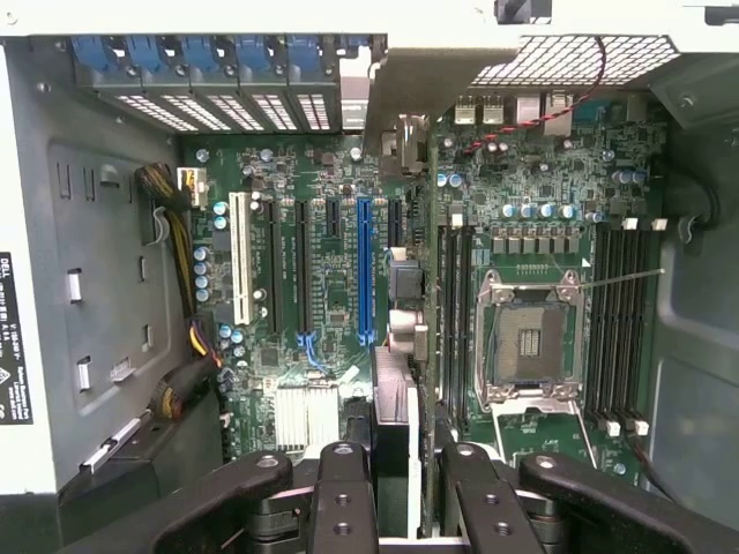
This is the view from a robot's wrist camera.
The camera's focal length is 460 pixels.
Query: closest to cam between the spot at pixel [109, 326] and the gpu at [394, 392]?
Result: The gpu at [394, 392]
Query: Give me the depth of the motherboard at [336, 289].
Result: ~311 mm
Query: For the spot at pixel [641, 292] and the spot at pixel [125, 272], which is farther from the camera?
Result: The spot at pixel [641, 292]
Query: What is the distance between the camera and the spot at pixel [724, 366]?
Result: ~267 mm
